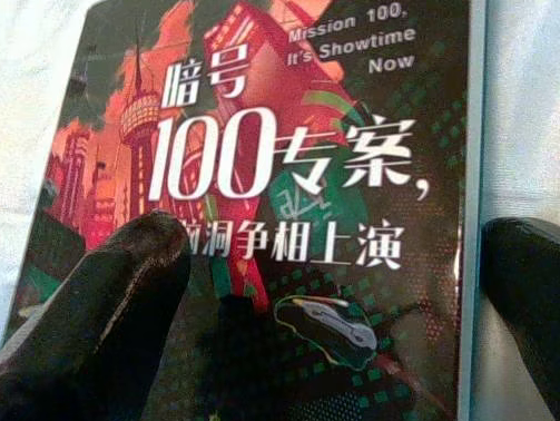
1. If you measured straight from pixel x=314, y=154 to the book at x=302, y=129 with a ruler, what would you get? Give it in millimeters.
8 millimeters
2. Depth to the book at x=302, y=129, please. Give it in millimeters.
108 millimeters
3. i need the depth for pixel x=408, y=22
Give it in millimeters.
96 millimeters
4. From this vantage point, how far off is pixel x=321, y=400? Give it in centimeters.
9.2 centimeters
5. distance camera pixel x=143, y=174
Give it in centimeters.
13.8 centimeters
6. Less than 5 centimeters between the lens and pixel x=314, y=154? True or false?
false
